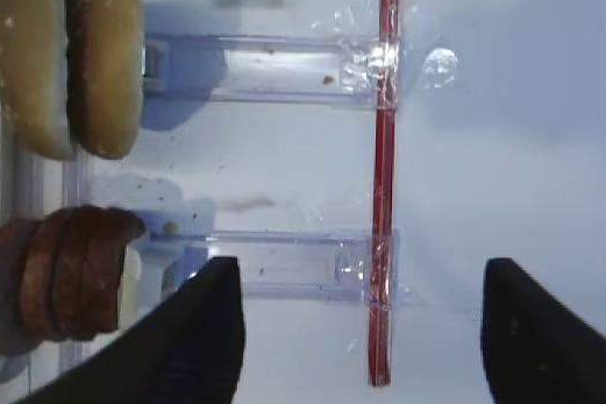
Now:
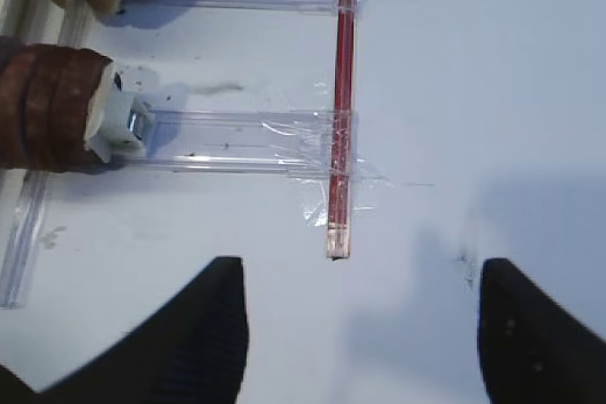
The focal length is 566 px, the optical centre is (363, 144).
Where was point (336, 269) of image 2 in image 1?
[379, 397]
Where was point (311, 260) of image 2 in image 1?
[352, 389]
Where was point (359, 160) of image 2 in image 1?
[401, 285]
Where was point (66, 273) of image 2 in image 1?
hidden
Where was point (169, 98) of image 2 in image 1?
[195, 216]
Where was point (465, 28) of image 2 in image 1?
[523, 124]
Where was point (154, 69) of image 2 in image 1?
[174, 182]
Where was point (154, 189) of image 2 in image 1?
hidden
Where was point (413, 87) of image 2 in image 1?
[459, 201]
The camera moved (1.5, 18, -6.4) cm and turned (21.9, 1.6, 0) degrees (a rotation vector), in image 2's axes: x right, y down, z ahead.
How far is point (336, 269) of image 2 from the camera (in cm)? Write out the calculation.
Match in image 1: (379, 397)
Lens distortion: small
Corrected for the turn = (379, 397) rotated by (-21.9, -1.6, 0) degrees = (366, 730)
Parallax in y = 730 − 269 = 461 px
Pixels from centre = 730 − 144 = 586 px
Depth = (focal length × move down − pixels from centre × move ahead) / parallax = (566 × 18 − 586 × (-6.4)) / 461 = (10188 − (-3750.4)) / 461 = 13938.4 / 461 = 30.2 cm
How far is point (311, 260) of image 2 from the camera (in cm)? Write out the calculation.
Match in image 1: (352, 389)
Lens distortion: small
Corrected for the turn = (352, 389) rotated by (-21.9, -1.6, 0) degrees = (330, 717)
Parallax in y = 717 − 260 = 457 px
Pixels from centre = 717 − 144 = 573 px
Depth = (focal length × move down − pixels from centre × move ahead) / parallax = (566 × 18 − 573 × (-6.4)) / 457 = (10188 − (-3667.2)) / 457 = 13855.2 / 457 = 30.3 cm
